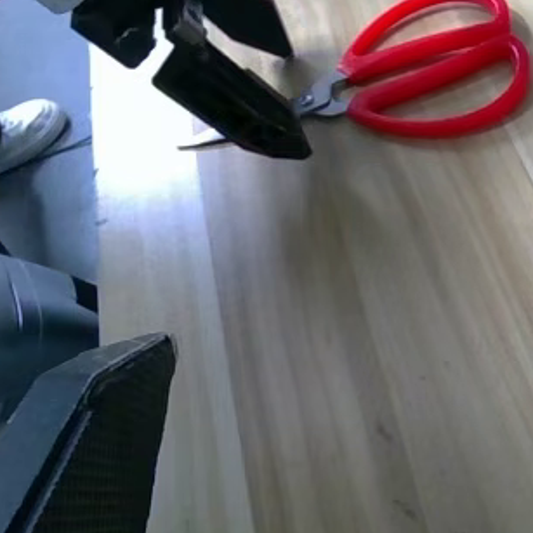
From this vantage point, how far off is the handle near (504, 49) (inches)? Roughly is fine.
Approximately 12 inches
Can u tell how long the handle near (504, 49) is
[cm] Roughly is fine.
Approximately 7 centimetres
